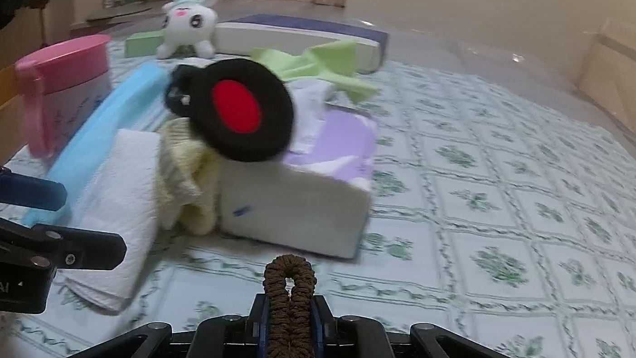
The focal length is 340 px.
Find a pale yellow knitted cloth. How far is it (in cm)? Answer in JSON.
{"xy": [186, 181], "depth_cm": 17.9}
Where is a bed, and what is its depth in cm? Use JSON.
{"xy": [494, 190], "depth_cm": 31.9}
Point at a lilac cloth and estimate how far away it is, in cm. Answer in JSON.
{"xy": [349, 140], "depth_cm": 22.5}
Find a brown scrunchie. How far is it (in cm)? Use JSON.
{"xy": [289, 312], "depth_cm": 13.5}
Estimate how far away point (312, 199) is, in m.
0.20
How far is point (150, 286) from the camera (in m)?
0.20
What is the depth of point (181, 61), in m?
0.60
